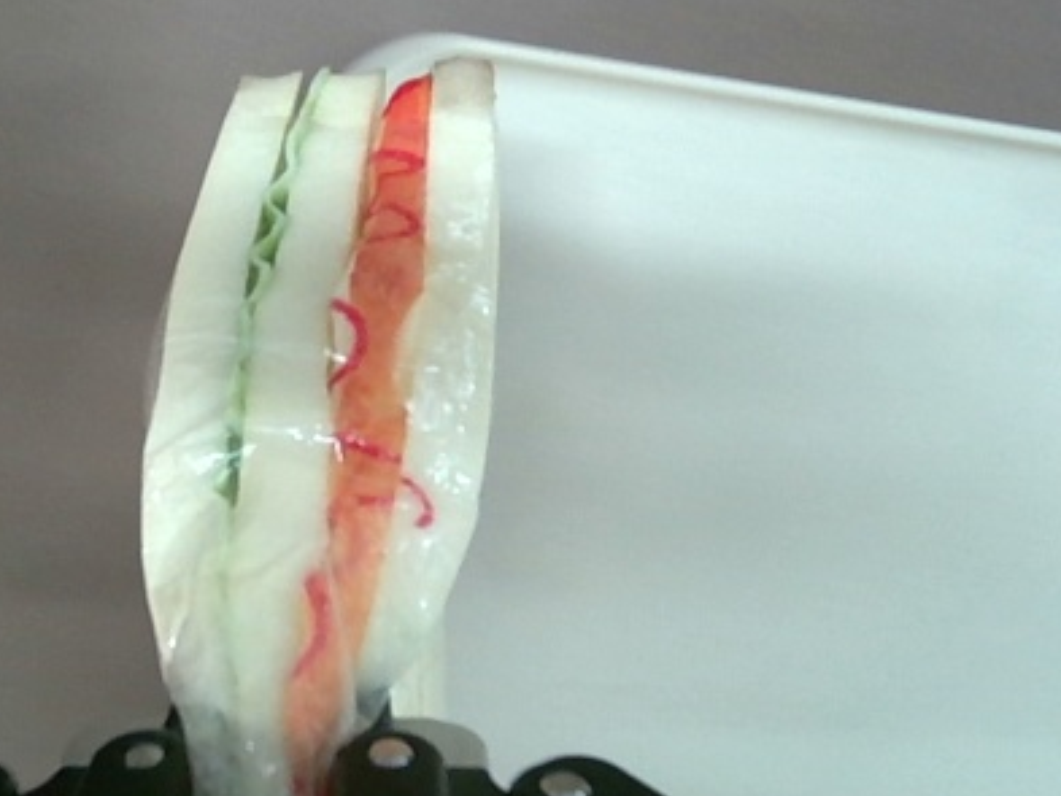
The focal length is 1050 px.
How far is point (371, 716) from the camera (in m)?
0.128
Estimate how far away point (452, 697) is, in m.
0.318
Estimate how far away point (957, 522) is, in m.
0.295
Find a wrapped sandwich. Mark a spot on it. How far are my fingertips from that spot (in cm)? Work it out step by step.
Where the fingertips would meet: pixel (299, 673), depth ≈ 16.3 cm
Wrapped sandwich: pixel (325, 460), depth ≈ 13.9 cm
Forward = object depth − fingertip depth = 13.9 − 16.3 = -2.4 cm
Right of the fingertips ≈ 0.5 cm
Down from the fingertips ≈ -3.6 cm
Total distance = √(forward² + right² + down²) = √((-2.4)² + 0.5² + (-3.6)²) = 4.4 cm
